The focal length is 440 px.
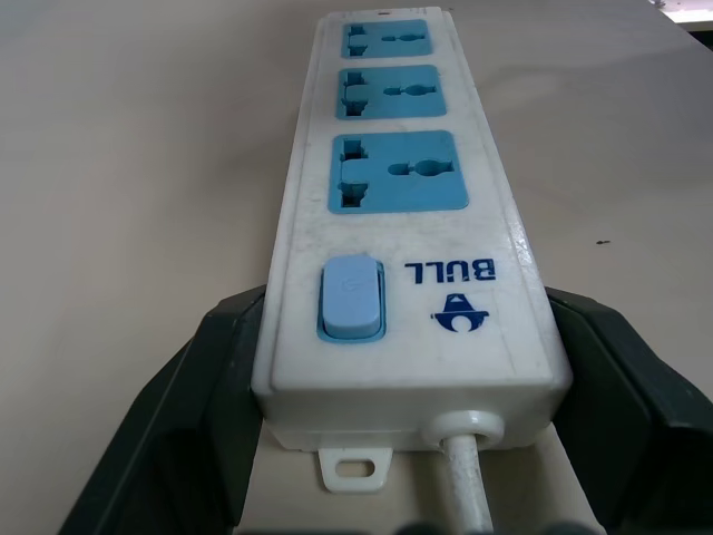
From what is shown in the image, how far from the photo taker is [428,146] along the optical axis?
0.114 m

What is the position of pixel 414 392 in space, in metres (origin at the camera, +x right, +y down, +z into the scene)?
(0.010, 0.021, 0.073)

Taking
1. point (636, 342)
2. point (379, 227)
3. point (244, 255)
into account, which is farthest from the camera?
point (244, 255)

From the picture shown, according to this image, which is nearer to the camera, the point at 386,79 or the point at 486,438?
the point at 486,438

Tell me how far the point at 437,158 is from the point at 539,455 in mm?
73

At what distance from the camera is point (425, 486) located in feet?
0.307

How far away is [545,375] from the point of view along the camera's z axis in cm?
7.3

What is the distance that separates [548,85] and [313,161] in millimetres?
142

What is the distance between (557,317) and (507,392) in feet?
0.063

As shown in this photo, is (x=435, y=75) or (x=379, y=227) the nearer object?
(x=379, y=227)

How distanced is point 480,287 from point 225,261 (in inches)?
3.28

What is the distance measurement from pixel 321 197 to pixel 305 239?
1.3cm

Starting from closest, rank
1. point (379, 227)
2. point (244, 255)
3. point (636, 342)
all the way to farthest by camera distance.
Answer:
point (636, 342) < point (379, 227) < point (244, 255)

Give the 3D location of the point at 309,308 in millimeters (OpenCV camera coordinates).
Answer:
(-9, 7, 84)

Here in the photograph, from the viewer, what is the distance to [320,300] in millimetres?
82

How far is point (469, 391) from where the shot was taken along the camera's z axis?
0.072 m

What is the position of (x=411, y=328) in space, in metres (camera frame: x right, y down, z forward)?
(0.010, 0.010, 0.077)

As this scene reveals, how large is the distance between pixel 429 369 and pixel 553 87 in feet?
0.579

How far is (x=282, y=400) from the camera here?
75mm

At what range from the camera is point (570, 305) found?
81 millimetres

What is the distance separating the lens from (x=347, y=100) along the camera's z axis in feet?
0.433

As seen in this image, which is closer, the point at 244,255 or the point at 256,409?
the point at 256,409

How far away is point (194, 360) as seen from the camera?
0.069 m
